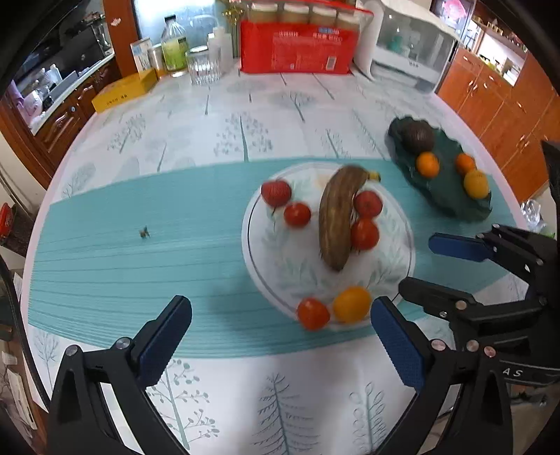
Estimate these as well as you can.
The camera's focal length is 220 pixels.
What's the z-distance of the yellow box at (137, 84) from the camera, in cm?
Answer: 34.5 centimeters
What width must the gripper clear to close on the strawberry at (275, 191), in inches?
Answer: 1.2 inches
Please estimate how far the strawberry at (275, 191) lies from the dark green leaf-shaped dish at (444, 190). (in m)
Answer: 0.273 meters
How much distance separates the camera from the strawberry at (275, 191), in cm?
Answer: 21.8 centimeters
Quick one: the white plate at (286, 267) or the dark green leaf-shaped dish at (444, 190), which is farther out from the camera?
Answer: the dark green leaf-shaped dish
